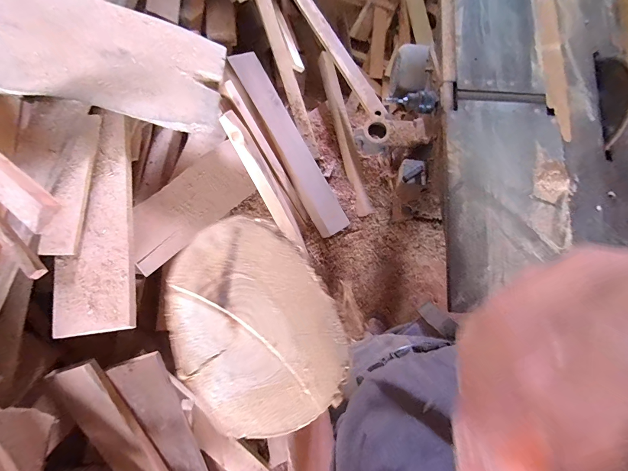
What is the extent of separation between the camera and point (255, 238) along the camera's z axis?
17.4 cm

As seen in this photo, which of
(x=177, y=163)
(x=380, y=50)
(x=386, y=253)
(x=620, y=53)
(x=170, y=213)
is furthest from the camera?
(x=380, y=50)

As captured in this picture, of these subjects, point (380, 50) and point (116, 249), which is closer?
point (116, 249)

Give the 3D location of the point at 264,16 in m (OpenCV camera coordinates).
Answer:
(-0.199, -0.888, 1.289)

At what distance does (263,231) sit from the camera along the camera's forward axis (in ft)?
0.571

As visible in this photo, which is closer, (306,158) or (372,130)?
(372,130)

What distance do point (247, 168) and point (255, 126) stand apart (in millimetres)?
150

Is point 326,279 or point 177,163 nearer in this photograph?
point 177,163

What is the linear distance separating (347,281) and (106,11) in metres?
1.162

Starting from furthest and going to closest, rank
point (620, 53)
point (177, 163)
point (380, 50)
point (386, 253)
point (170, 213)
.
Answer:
1. point (380, 50)
2. point (386, 253)
3. point (177, 163)
4. point (170, 213)
5. point (620, 53)

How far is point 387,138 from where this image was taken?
2.971 ft

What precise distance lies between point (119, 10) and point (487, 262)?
115.8 centimetres

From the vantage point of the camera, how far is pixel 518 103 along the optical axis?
73.9cm

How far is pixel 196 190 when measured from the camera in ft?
3.515

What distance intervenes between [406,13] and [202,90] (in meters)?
1.173

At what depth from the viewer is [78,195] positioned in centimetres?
90.3

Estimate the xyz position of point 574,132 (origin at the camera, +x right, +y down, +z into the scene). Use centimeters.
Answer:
(59.3, -23.4, 72.5)

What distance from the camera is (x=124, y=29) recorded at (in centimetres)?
89.1

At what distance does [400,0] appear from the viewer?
1553mm

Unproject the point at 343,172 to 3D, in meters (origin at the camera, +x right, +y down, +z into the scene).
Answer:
(0.123, -0.259, 1.316)

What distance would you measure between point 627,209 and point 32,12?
1512 mm

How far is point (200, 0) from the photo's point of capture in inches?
49.15

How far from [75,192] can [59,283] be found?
0.258 meters
